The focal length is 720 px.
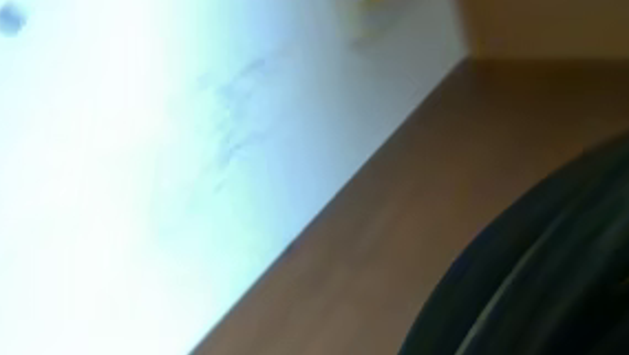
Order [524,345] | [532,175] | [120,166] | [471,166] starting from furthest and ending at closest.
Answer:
[471,166], [532,175], [120,166], [524,345]

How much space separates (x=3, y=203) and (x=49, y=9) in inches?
5.95

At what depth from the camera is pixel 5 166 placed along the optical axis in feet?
1.890

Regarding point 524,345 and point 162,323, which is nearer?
point 524,345

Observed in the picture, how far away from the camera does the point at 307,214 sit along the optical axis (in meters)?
0.825

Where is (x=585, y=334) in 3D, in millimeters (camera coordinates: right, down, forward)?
(31, 18, 77)

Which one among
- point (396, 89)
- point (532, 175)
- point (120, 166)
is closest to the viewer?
point (120, 166)

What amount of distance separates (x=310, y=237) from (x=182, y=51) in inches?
9.56

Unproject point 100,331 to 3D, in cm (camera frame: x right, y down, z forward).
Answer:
(-17.8, 13.2, 64.1)

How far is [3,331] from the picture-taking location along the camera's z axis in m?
0.581

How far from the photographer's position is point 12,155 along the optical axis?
580 millimetres

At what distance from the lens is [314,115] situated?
32.26 inches

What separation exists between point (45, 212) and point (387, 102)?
1.496ft

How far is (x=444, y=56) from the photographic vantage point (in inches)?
39.80

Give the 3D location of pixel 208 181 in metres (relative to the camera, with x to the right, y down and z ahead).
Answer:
(-0.098, 0.005, 0.717)

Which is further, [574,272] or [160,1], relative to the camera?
[160,1]

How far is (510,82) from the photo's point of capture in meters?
0.946

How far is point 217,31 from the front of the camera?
71.2cm

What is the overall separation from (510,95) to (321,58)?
265 millimetres

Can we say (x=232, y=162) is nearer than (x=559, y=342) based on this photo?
No

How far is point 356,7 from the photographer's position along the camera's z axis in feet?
2.826

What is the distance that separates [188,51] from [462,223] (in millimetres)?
312

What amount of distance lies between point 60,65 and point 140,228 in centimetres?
15.1
